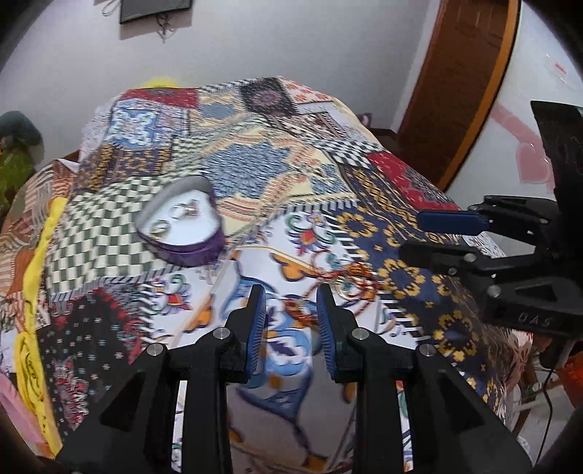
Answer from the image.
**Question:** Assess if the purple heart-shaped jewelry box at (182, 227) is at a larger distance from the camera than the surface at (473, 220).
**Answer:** Yes.

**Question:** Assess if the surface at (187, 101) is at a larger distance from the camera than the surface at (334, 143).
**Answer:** Yes.

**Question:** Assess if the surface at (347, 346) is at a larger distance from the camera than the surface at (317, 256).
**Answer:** No.

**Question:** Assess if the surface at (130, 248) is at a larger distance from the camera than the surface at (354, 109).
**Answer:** No.

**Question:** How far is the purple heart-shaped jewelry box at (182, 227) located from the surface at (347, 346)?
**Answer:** About 19.7cm.

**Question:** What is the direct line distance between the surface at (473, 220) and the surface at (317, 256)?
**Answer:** About 13.1cm.

